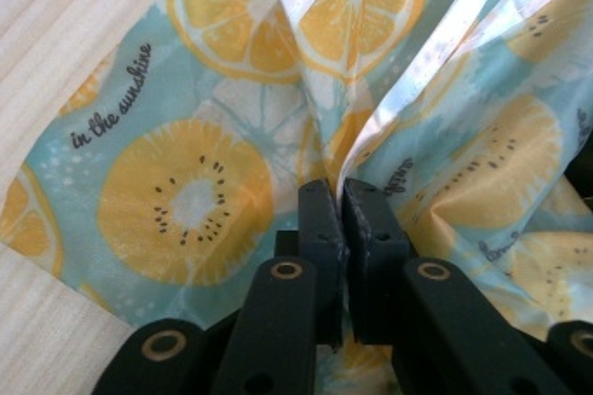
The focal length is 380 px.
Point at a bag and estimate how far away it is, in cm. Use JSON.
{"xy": [188, 187], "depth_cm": 9.6}
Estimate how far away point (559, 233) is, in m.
0.098
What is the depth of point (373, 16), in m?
0.104
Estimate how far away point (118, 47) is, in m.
0.096
